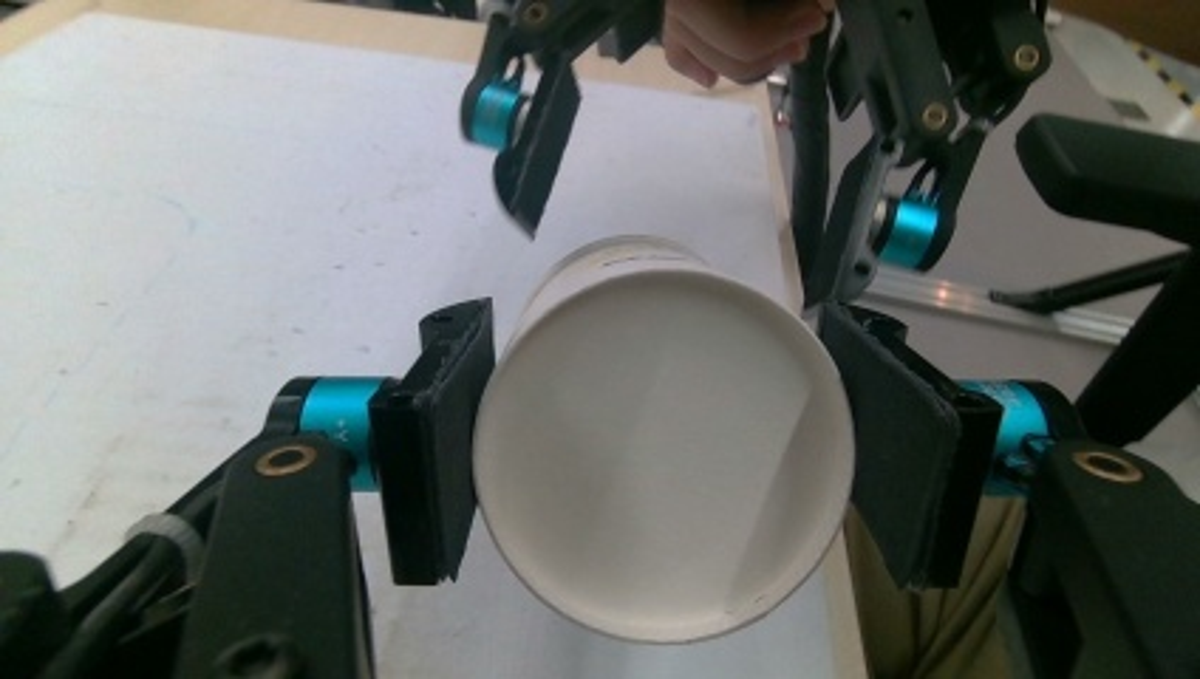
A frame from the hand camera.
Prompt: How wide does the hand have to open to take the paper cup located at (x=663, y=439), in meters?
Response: 0.052 meters.

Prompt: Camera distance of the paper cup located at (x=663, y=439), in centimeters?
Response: 8.5 centimeters.

